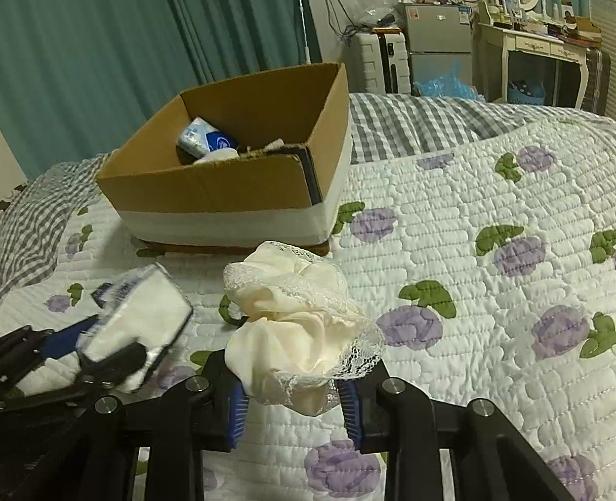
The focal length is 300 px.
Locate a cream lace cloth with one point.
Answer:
(295, 317)

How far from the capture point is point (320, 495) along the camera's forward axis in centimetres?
13.8

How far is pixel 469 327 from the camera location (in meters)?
0.189

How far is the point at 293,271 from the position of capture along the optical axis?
0.113 meters

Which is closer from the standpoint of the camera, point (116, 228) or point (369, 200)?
point (369, 200)

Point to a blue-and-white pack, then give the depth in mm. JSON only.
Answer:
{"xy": [204, 141], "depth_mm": 340}

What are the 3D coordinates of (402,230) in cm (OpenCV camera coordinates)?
(8.5, -1.8, 26.6)

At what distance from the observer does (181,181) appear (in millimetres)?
204

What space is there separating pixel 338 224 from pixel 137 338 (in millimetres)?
201

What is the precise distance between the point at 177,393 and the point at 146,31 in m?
1.905

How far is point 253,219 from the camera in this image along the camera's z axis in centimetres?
22.4

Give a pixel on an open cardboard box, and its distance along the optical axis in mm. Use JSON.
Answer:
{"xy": [236, 183], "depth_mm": 199}

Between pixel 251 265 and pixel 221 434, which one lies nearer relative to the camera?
pixel 221 434

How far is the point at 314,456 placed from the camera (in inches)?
6.14

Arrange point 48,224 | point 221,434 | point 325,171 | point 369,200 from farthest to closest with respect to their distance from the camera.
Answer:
1. point 48,224
2. point 369,200
3. point 325,171
4. point 221,434

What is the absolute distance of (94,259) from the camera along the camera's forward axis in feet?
1.049

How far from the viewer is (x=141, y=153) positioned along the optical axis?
0.920ft

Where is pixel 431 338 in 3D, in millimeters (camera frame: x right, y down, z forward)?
(86, 60, 193)

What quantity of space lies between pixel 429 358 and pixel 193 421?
164 millimetres

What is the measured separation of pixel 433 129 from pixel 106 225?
17.58 inches

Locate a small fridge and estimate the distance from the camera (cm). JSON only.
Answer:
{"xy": [436, 40], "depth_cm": 124.0}
